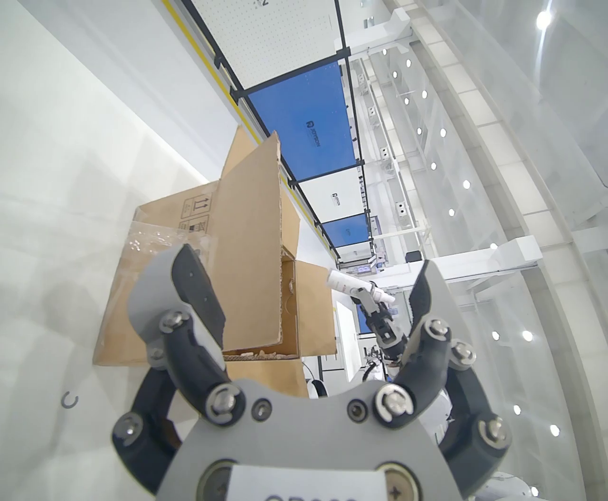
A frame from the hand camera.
Query: depth check: point (287, 48) vs point (533, 444), which is farther
Result: point (533, 444)
Query: Checking: how far is point (388, 141) from my camera right now?
Result: 6.49 meters
Query: What's the camera depth reading for point (501, 228)?
Result: 4.58 meters
Query: Estimate depth: point (232, 182).
Result: 0.26 meters
